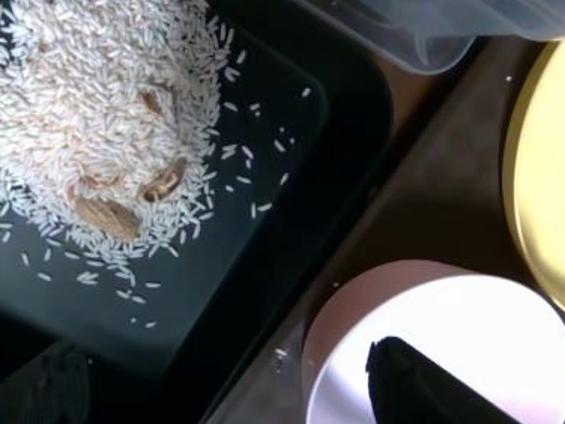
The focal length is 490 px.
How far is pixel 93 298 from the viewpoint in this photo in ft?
0.689

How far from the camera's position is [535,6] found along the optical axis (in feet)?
0.386

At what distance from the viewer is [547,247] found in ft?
0.845

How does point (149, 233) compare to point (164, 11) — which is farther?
point (149, 233)

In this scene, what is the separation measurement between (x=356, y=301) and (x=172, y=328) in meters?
0.084

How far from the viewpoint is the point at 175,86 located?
19.0cm

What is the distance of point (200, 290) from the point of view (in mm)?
222

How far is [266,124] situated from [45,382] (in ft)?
0.494

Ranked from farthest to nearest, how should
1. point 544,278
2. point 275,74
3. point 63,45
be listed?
point 544,278 → point 275,74 → point 63,45

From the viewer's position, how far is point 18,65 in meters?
0.173

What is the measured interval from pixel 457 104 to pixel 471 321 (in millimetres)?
102

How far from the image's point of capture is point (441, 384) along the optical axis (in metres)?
0.074

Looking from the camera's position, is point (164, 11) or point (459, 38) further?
point (459, 38)

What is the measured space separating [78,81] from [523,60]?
193 millimetres

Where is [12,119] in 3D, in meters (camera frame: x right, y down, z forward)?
(-0.105, -0.036, 0.177)

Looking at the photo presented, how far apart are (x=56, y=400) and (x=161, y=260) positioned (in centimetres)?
13.6

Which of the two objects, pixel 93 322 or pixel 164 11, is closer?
pixel 164 11

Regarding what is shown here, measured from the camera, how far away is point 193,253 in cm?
21.6

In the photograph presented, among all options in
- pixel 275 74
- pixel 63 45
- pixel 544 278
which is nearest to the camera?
pixel 63 45

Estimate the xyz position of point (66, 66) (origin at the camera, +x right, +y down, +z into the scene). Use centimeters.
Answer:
(-8.3, -5.6, 17.7)

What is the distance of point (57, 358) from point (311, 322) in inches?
6.69

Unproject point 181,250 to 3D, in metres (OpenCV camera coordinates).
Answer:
(-0.046, 0.017, 0.214)

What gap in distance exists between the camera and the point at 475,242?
25.1cm
